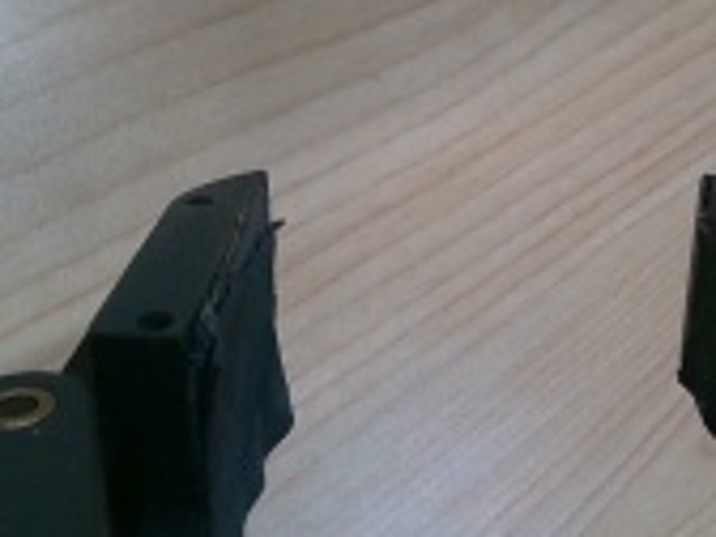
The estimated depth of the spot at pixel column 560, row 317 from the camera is 177 millimeters.
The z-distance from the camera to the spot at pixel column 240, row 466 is 88 millimeters.
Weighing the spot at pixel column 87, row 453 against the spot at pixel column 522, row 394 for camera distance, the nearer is the spot at pixel column 87, row 453.
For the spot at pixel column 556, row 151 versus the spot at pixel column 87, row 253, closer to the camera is the spot at pixel column 87, row 253.
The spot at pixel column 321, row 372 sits 152 millimeters from the camera.
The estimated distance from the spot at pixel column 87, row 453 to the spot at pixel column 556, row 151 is 130 millimeters.
